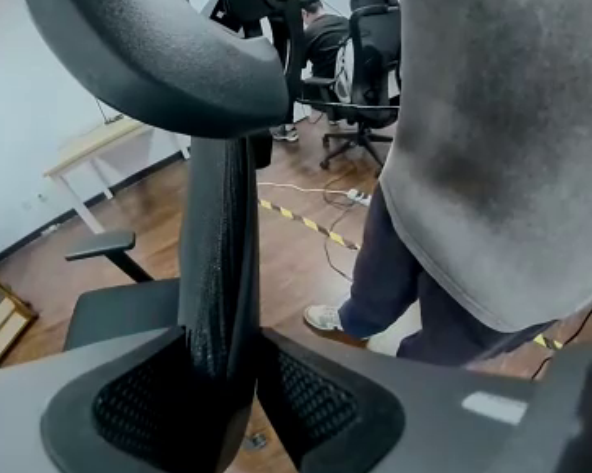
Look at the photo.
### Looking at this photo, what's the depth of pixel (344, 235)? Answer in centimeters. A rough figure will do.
about 133 centimeters

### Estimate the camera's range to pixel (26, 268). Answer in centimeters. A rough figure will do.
about 130 centimeters

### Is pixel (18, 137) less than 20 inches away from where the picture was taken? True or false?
false

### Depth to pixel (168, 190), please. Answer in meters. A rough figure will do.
about 1.84 meters

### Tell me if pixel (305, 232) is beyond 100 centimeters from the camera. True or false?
true

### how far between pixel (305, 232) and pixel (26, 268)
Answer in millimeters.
about 2334 millimeters

